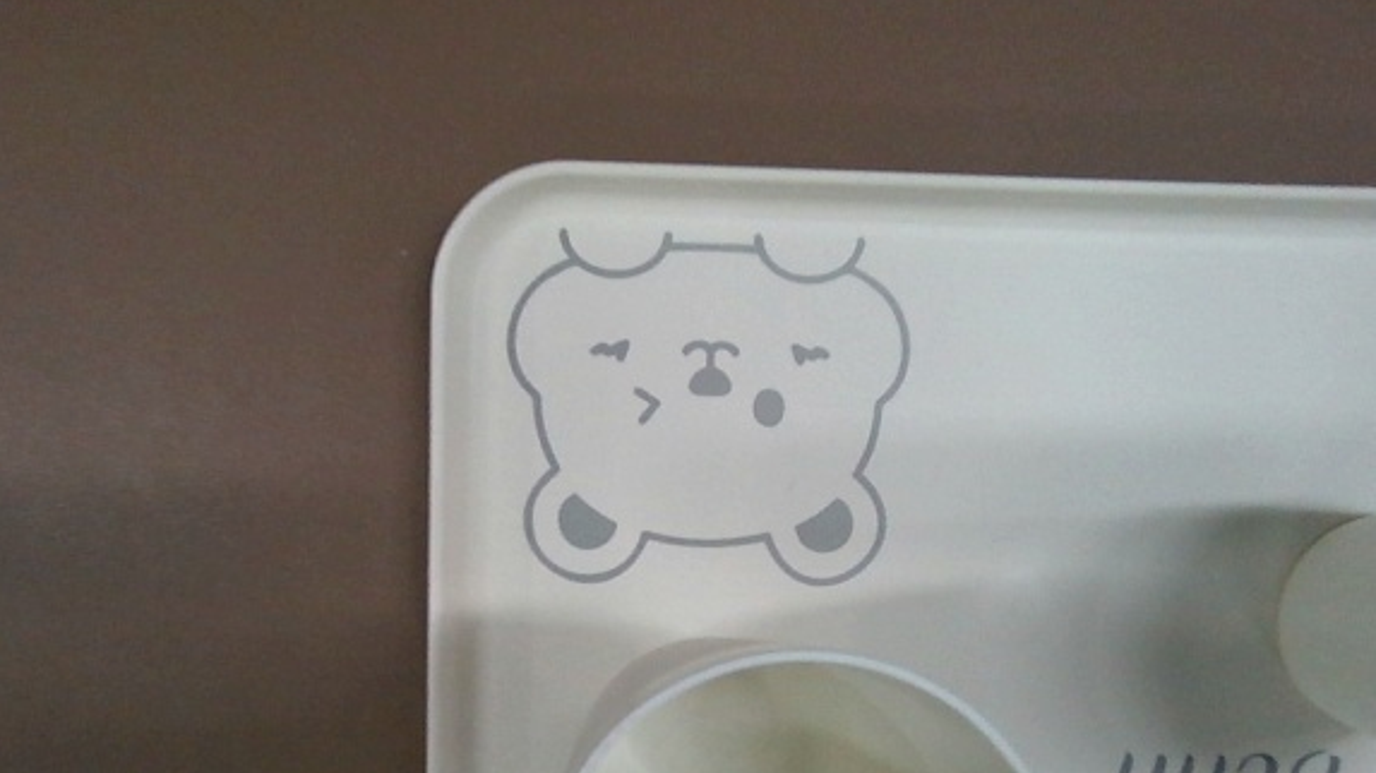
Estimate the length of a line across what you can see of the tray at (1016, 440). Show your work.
Physical size ≈ 22.5 cm
Edges: (430, 594), (1275, 603)
Size in pixels = √((1275 − 430)² + (603 − 594)²) = 845 px
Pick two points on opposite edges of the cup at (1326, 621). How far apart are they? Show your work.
Physical size ≈ 4.6 cm
Edges: (1326, 534), (1326, 711)
Size in pixels = 711 − 534 = 177 px
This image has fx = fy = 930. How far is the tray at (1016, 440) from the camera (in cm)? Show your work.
Depth = focal length × physical size ÷ size in pixels = 930 × 22.5 ÷ 845 = 24.8 cm
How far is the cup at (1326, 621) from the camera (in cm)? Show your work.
Depth = focal length × physical size ÷ size in pixels = 930 × 4.6 ÷ 177 = 24.2 cm
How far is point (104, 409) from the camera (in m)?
0.24
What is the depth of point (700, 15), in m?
0.24
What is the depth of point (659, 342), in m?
0.24
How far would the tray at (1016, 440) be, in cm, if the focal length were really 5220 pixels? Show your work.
Depth = focal length × physical size ÷ size in pixels = 5220 × 22.5 ÷ 845 = 139.0 cm
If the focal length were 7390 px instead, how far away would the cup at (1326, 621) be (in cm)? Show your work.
Depth = focal length × physical size ÷ size in pixels = 7390 × 4.6 ÷ 177 = 192.1 cm
